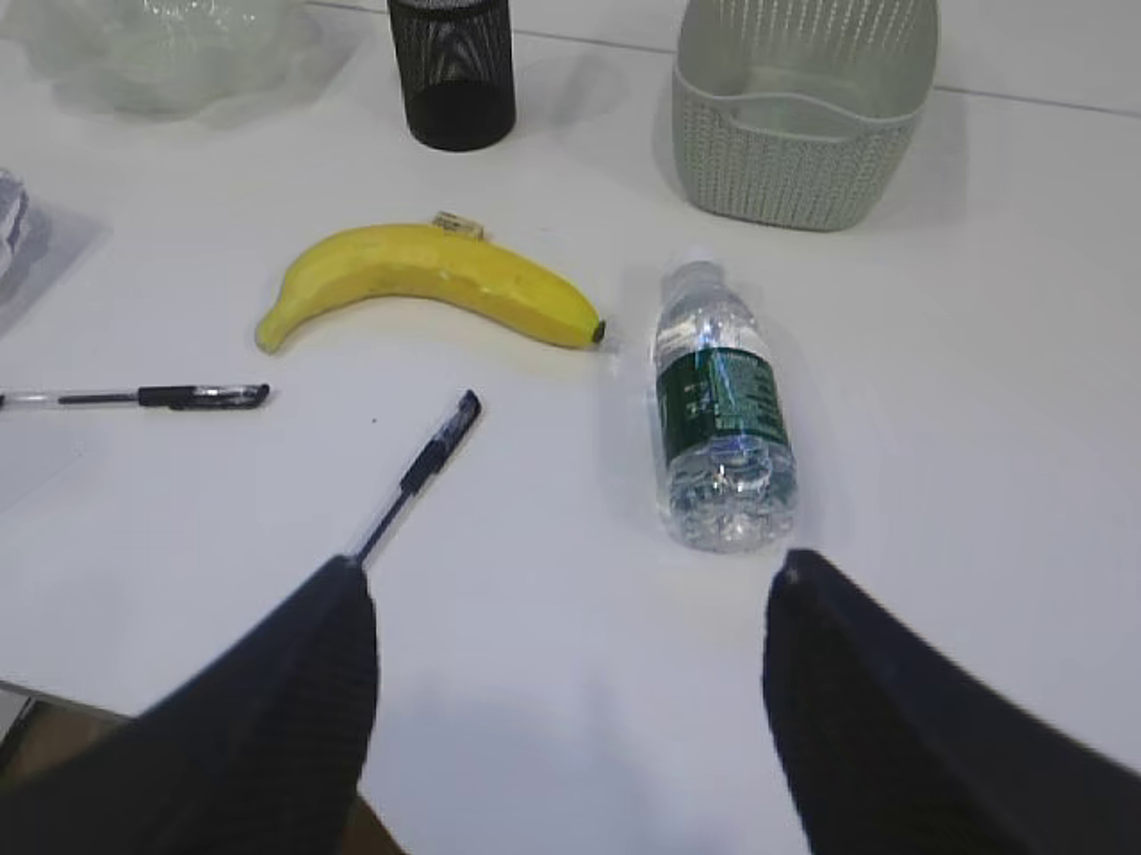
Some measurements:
**If the image is given a quarter turn counterclockwise, would the curved yellow banana end up below or above the bottle at pixel (731,464)?**
below

**Which direction would be a mistaken instruction for sliding from the bottle at pixel (731,464) over to the curved yellow banana in this image, right or left?**
right

**Going from the top of the image toward the bottom, which do you get to later: the curved yellow banana or the bottle at pixel (731,464)?**
the bottle

**If you stood beside the camera facing the same way as the lens, which side is the basket at pixel (771,143) on, right or left?**
right

**When a scanner sweeps this picture from top to bottom, does it reach the curved yellow banana later than the bottle at pixel (731,464)?**
no

